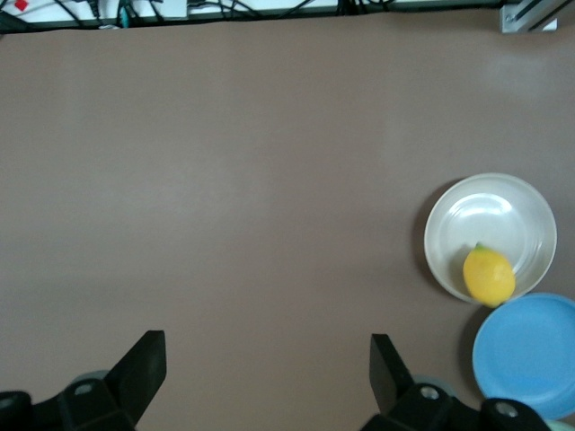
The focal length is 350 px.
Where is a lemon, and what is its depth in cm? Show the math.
Position in the image: (488, 273)
Edge pixels: (477, 299), (500, 253)
Size in the image = √((500 − 477)² + (299 − 253)²) = 51 px
Actual size ≈ 7.4 cm
Distance from the camera = focal length × actual size ÷ size in the image = 350 × 7.4 ÷ 51 = 50.8 cm
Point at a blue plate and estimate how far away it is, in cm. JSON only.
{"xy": [524, 349], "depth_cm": 54.9}
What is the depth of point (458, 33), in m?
0.538
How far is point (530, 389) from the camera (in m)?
0.551
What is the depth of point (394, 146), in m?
0.547
